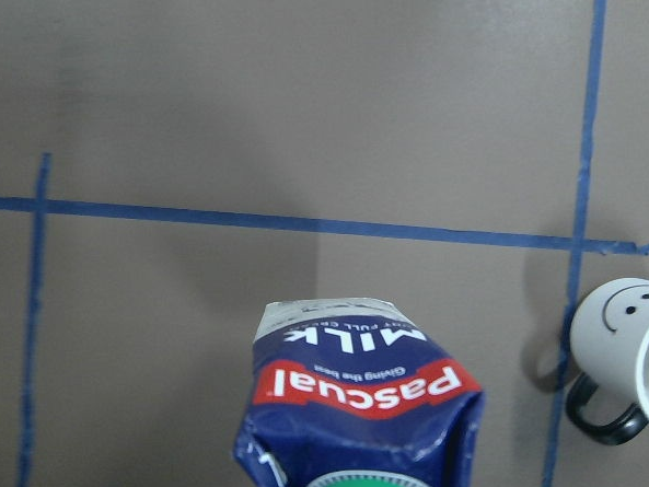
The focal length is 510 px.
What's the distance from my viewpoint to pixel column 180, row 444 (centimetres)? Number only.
38.3
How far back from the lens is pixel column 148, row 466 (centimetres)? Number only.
38.2
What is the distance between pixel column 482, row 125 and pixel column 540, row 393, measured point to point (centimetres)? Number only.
21.4
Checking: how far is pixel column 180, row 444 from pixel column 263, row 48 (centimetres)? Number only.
29.9
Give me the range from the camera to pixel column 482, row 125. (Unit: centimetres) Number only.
38.0
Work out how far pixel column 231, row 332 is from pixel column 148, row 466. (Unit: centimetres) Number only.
11.9
